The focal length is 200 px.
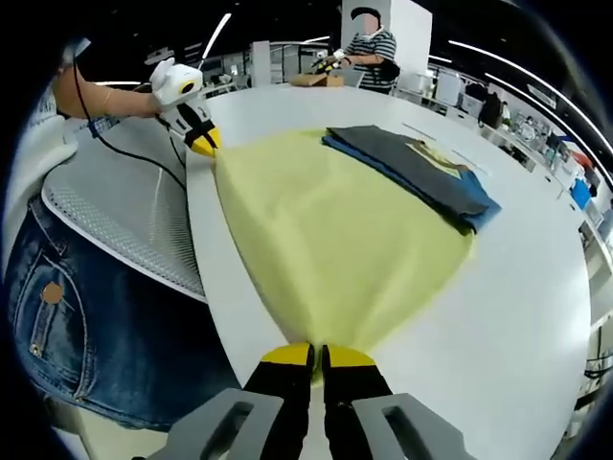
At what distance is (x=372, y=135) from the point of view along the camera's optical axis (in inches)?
12.49

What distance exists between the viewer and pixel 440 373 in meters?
0.105

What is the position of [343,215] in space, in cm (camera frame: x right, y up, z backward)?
(2.7, 3.3, -19.3)

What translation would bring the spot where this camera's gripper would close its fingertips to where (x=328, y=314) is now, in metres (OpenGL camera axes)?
(-0.003, 0.012, -0.002)

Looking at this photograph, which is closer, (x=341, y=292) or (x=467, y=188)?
(x=341, y=292)

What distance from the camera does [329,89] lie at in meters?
0.900

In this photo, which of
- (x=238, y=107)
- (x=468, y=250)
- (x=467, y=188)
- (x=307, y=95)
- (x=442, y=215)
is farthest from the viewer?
(x=307, y=95)

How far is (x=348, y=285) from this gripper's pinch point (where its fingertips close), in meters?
0.037

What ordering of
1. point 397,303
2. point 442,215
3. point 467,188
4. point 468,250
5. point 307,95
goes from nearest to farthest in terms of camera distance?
1. point 397,303
2. point 468,250
3. point 442,215
4. point 467,188
5. point 307,95

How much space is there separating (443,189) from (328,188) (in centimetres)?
15.9

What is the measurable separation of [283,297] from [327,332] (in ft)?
0.132

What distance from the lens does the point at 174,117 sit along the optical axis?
213 mm

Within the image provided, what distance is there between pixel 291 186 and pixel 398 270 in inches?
5.69

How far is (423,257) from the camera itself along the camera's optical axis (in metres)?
0.160

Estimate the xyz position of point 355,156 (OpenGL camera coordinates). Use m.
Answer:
(0.060, 0.136, -0.272)

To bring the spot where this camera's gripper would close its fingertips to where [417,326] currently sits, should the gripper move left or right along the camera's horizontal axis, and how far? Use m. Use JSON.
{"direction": "right", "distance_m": 0.064}

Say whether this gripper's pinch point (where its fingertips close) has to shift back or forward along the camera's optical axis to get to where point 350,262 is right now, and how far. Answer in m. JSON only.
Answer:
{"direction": "forward", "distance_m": 0.031}

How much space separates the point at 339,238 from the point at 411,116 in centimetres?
69.6

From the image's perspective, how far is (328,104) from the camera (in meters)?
0.568

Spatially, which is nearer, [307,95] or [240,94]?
[307,95]

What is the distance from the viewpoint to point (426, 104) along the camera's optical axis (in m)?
2.009

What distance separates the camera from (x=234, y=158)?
0.264 m

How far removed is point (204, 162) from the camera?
0.990 feet

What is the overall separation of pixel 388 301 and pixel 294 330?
0.224ft

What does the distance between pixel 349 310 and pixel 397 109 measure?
0.821m

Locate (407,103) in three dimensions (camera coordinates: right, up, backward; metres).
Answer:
(0.474, 0.745, -0.765)

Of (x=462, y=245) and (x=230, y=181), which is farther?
(x=230, y=181)
